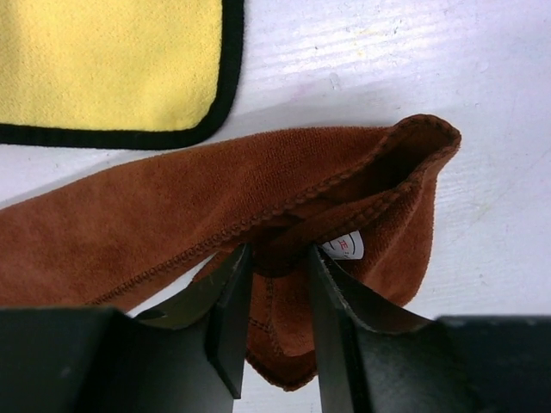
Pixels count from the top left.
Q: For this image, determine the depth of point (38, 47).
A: about 162 mm
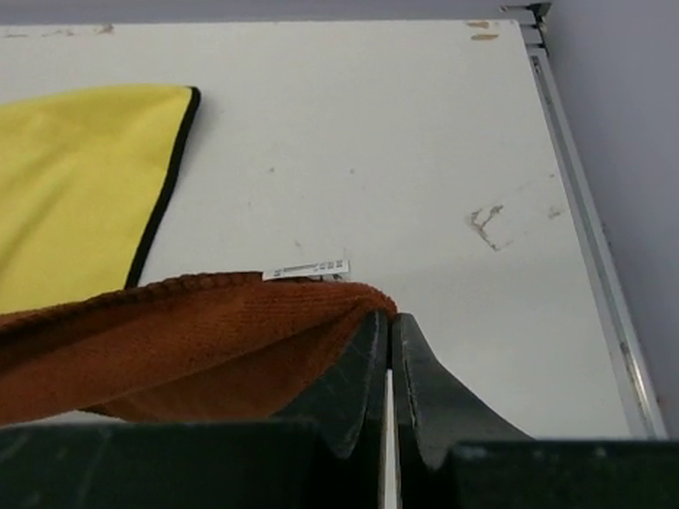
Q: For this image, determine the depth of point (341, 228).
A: about 528 mm
